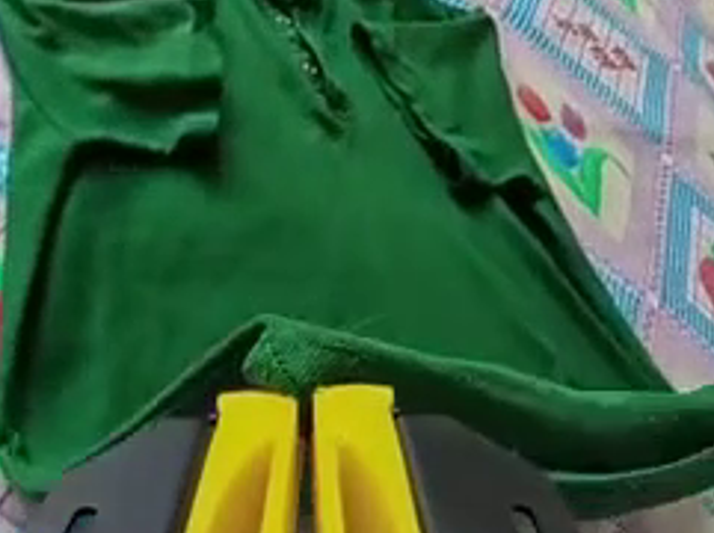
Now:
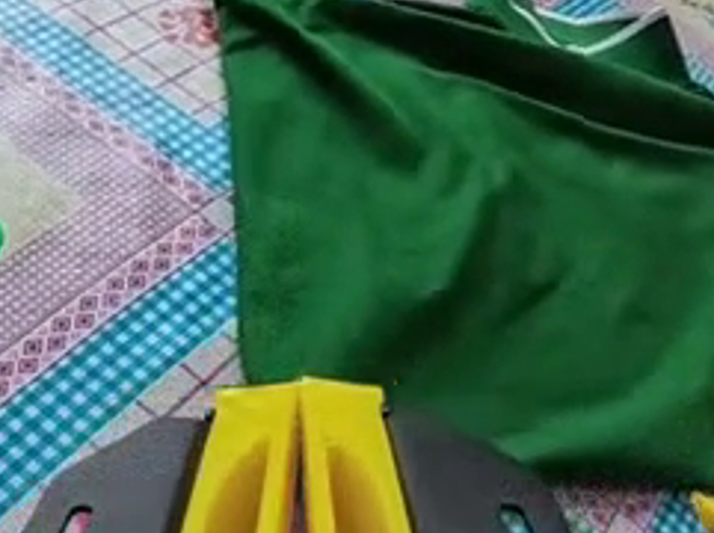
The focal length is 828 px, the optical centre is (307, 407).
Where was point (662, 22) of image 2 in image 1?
out of view
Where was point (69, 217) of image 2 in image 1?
out of view
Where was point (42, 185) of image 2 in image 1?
out of view
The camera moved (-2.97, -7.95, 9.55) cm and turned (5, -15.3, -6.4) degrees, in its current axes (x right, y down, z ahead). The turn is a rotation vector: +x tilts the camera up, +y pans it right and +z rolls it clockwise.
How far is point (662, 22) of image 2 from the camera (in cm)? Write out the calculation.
Same point in image 1: out of view, so can't triangulate
Estimated depth ≈ 80.3 cm
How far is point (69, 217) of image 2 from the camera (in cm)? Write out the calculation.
Same point in image 1: out of view, so can't triangulate
Estimated depth ≈ 50.5 cm
